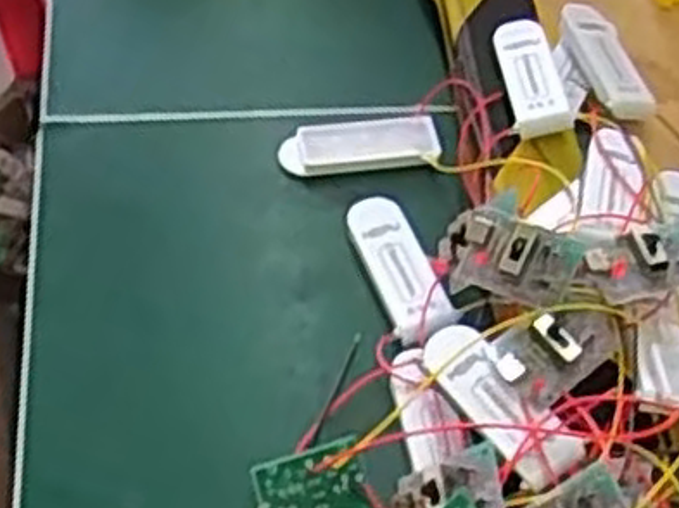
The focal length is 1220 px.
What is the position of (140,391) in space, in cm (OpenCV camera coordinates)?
(-6.3, 4.3, 40.1)

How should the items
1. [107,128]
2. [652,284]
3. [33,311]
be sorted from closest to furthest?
1. [652,284]
2. [33,311]
3. [107,128]

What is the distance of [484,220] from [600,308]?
0.047m

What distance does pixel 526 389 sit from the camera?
364mm

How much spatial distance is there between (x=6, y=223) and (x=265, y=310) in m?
0.913

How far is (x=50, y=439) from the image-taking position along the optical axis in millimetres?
386

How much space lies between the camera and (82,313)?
0.417 m

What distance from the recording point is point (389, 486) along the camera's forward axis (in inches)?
14.68

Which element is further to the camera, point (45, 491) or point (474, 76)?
point (474, 76)

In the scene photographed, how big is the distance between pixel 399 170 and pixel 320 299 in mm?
62

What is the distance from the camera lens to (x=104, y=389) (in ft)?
1.316

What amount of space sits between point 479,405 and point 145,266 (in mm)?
132

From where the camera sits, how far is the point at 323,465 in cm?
36.8

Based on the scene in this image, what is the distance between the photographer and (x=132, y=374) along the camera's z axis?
40.5cm

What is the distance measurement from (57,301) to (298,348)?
0.267 ft

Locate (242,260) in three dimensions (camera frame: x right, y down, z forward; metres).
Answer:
(-0.033, 0.002, 0.434)

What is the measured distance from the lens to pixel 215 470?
37.9 centimetres

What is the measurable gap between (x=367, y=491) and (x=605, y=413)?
0.245ft

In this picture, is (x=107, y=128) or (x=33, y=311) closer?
(x=33, y=311)

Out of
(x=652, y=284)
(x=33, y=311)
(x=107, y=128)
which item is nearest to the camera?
(x=652, y=284)

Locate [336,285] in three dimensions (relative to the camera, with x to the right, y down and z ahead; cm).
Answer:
(-0.1, 1.1, 42.4)

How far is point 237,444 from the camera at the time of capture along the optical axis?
0.386m

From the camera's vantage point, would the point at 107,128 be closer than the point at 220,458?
No
